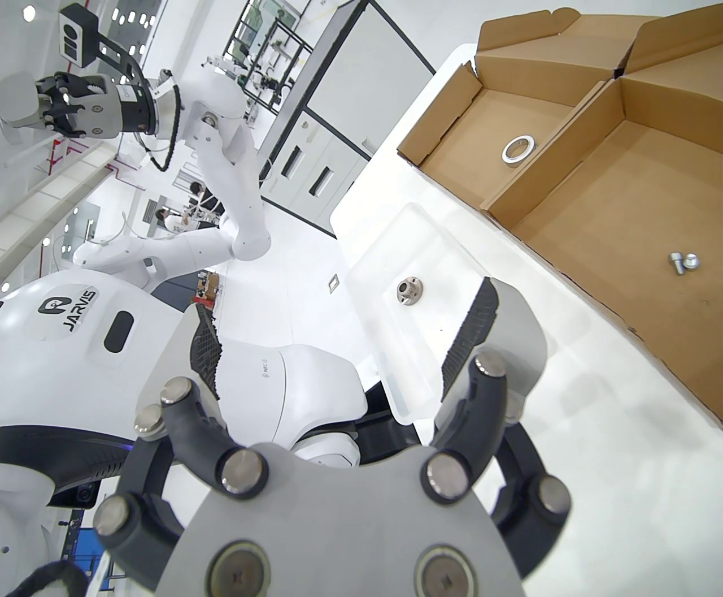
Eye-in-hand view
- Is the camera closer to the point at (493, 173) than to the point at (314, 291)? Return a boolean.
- true
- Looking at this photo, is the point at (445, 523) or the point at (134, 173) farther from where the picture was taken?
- the point at (134, 173)
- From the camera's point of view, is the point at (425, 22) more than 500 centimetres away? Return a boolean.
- false
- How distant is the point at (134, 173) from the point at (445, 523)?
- 738.8 centimetres
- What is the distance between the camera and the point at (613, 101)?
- 29.5 centimetres
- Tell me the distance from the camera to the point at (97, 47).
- 30.8 centimetres
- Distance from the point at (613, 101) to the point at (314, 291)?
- 213.5 centimetres
